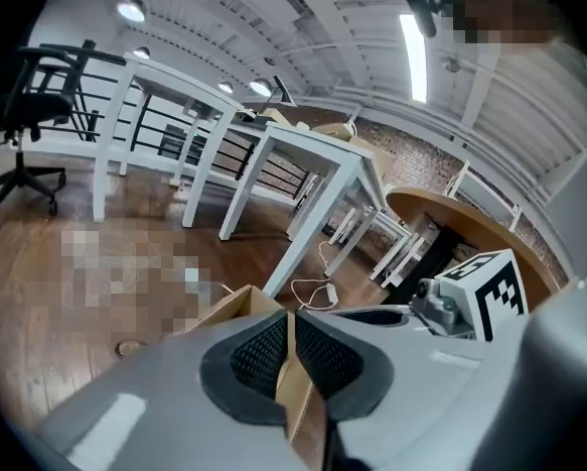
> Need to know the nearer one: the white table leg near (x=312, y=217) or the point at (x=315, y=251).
The white table leg near (x=312, y=217), it seems.
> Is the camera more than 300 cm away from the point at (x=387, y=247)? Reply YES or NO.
NO
